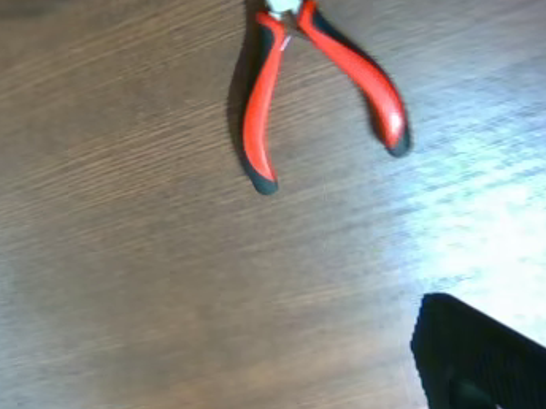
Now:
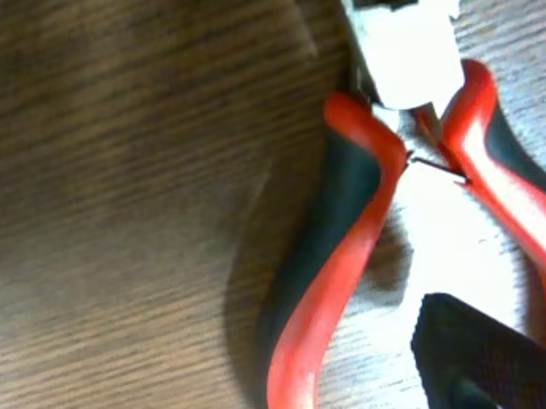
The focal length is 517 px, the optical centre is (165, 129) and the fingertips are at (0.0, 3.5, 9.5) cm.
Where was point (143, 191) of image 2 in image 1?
[191, 52]
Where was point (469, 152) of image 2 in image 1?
[307, 26]
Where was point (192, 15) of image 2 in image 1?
out of view
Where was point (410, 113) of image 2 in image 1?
[284, 14]
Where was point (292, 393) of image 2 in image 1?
[253, 143]
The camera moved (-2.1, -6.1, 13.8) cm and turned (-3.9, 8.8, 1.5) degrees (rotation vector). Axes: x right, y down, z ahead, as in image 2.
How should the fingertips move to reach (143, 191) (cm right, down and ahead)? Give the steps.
Match in image 1: (191, 52)
Lens distortion: small
Without the rotation = (191, 52) rotated by (3.9, -8.8, -1.5) degrees = (109, 15)
Parallax in y = 15 − 191 = -176 px
Pixels from centre = 15 − 129 = -114 px
Depth = (focal length × move down − pixels from centre × move ahead) ÷ parallax = (517 × (-6.1) − (-114) × 13.8) ÷ (-176) = (-3153.7 − (-1573.2)) ÷ (-176) = -1580.5 ÷ (-176) = 9.0 cm
Right of the camera = (x − centre x) × depth ÷ focal length = (143 − 165) × 9.0 ÷ 517 = -0.4 cm
Down from the camera = (y − centre y) × depth ÷ focal length = (191 − 129) × 9.0 ÷ 517 = 1.1 cm
Offset = (right, down, depth) − fingertips = (-0.4, 1.1, 9.0) − (0.0, 3.5, 9.5) = (-0.4, -2.4, -0.5) cm
Between the fingers? no
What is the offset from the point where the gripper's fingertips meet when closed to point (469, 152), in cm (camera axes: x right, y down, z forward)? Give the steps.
Match in image 1: (307, 26)
Lens distortion: small
Without the rotation = (307, 26) rotated by (3.9, -8.8, -1.5) degrees = (223, -10)
Parallax in x = 223 − 469 = -246 px
Pixels from centre = 223 − 165 = 58 px
Depth = (focal length × move right − pixels from centre × move ahead) ÷ parallax = (517 × (-2.1) − 58 × 13.8) ÷ (-246) = (-1085.7 − 800.4) ÷ (-246) = -1886.1 ÷ (-246) = 7.7 cm
Right of the camera = (x − centre x) × depth ÷ focal length = (469 − 165) × 7.7 ÷ 517 = 4.5 cm
Down from the camera = (y − centre y) × depth ÷ focal length = (152 − 129) × 7.7 ÷ 517 = 0.3 cm
Offset = (right, down, depth) − fingertips = (4.5, 0.3, 7.7) − (0.0, 3.5, 9.5) = (4.5, -3.2, -1.8) cm
Between the fingers? no
